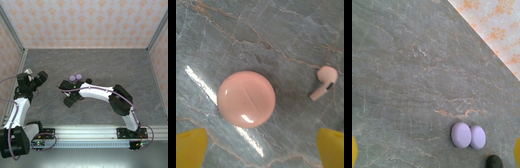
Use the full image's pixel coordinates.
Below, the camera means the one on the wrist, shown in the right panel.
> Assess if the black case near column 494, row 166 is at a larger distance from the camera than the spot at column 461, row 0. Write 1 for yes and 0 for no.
0
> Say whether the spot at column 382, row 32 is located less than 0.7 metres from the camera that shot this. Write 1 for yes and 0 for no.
1
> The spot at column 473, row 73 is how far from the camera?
~45 centimetres
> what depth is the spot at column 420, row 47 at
~34 centimetres
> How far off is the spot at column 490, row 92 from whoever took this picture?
~48 centimetres
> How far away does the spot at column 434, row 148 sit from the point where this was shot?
~29 centimetres
